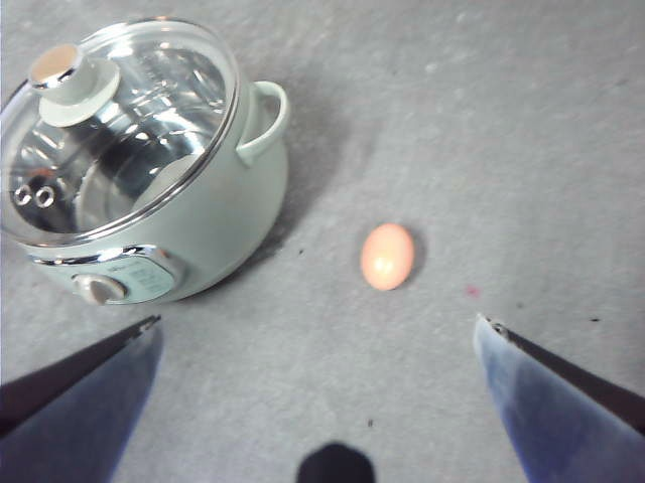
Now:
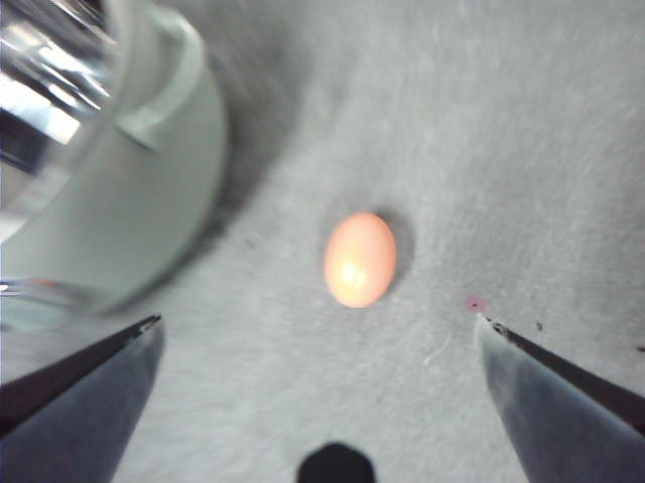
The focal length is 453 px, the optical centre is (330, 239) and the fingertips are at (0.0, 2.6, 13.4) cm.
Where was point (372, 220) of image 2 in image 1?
[397, 229]
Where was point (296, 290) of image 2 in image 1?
[337, 283]
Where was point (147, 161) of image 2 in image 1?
[244, 176]
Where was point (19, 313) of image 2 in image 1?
[140, 275]
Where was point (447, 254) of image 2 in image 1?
[451, 257]
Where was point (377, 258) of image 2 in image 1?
[400, 253]
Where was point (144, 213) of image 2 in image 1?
[236, 214]
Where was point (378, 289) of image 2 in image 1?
[401, 276]
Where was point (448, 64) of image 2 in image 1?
[449, 130]
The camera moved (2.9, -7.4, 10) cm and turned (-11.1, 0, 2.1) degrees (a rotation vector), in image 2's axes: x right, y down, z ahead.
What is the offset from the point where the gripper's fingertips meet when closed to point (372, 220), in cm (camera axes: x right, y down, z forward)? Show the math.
In image 1: (397, 229)
Lens distortion: small
With the camera's turn undone = (397, 229) rotated by (11.1, 0, -2.1) degrees = (397, 137)
Disparity in y = 137 - 220 = -83 px
Pixels from centre = 137 - 239 = -102 px
Depth = (focal length * move down - pixels from centre * move ahead) / disparity = (453 * (-7.4) - (-102) * 10) / (-83) = (-3352.2 - (-1020)) / (-83) = -2332.2 / (-83) = 28.1 cm
Right of the camera = (x - centre x) * depth / focal length = (372 - 330) * 28.1 / 453 = 2.6 cm
Down from the camera = (y - centre y) * depth / focal length = (220 - 239) * 28.1 / 453 = -1.2 cm
Offset = (right, down, depth) - fingertips = (2.6, -1.2, 28.1) - (0.0, 2.6, 13.4) = (2.6, -3.8, 14.7) cm
Would the fingertips close on that exact spot? no
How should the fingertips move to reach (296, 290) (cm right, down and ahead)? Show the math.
In image 1: (337, 283)
Lens distortion: small
With the camera's turn undone = (337, 283) rotated by (11.1, 0, -2.1) degrees = (337, 195)
Disparity in y = 195 - 290 = -95 px
Pixels from centre = 195 - 239 = -44 px
Depth = (focal length * move down - pixels from centre * move ahead) / disparity = (453 * (-7.4) - (-44) * 10) / (-95) = (-3352.2 - (-440)) / (-95) = -2912.2 / (-95) = 30.7 cm
Right of the camera = (x - centre x) * depth / focal length = (296 - 330) * 30.7 / 453 = -2.3 cm
Down from the camera = (y - centre y) * depth / focal length = (290 - 239) * 30.7 / 453 = 3.5 cm
Offset = (right, down, depth) - fingertips = (-2.3, 3.5, 30.7) - (0.0, 2.6, 13.4) = (-2.3, 0.9, 17.3) cm
Would the fingertips close on that exact spot? no
